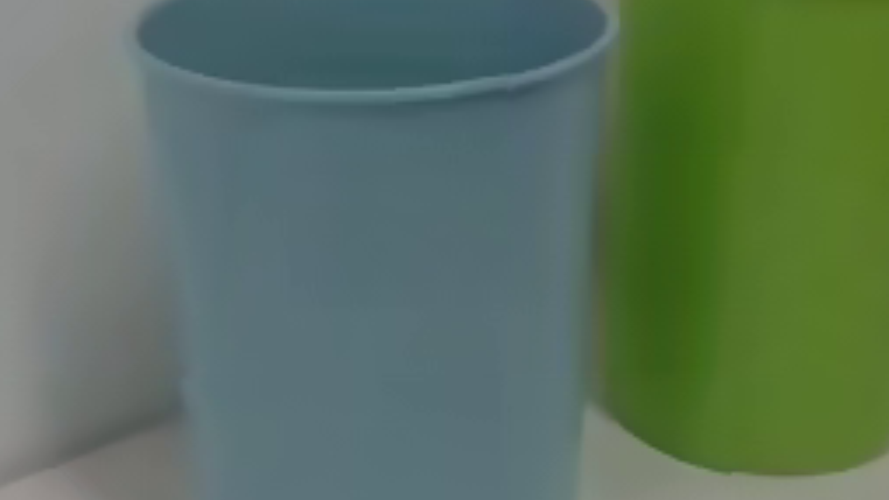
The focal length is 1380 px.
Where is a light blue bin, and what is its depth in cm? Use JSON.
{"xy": [376, 309], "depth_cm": 43.1}
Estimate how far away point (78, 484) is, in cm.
61.5
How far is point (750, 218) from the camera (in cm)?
55.4
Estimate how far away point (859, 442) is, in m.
0.608
